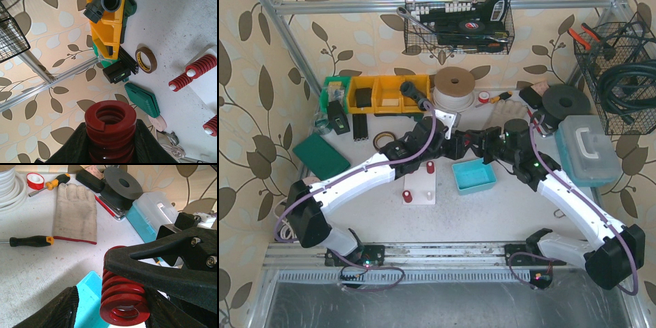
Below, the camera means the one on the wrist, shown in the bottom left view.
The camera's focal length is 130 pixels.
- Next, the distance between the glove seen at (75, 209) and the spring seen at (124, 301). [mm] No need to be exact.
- 408 millimetres
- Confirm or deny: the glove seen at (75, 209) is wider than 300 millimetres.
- no
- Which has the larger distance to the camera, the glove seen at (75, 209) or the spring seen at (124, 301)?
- the glove
